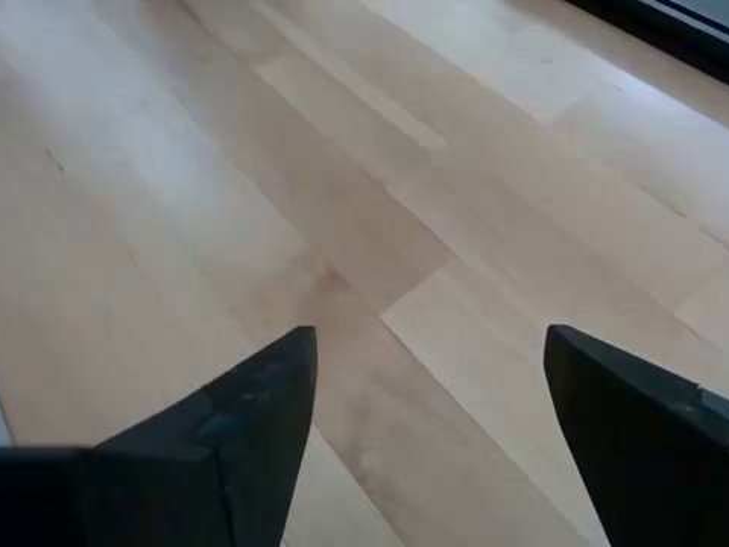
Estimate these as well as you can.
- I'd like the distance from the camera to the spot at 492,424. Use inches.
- 7.4 in.
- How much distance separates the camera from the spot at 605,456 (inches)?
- 3.2 in.
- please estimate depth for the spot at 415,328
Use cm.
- 21.0 cm.
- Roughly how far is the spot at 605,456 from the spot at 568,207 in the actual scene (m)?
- 0.181 m.
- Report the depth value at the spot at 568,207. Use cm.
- 23.9 cm.
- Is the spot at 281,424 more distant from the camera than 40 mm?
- Yes.
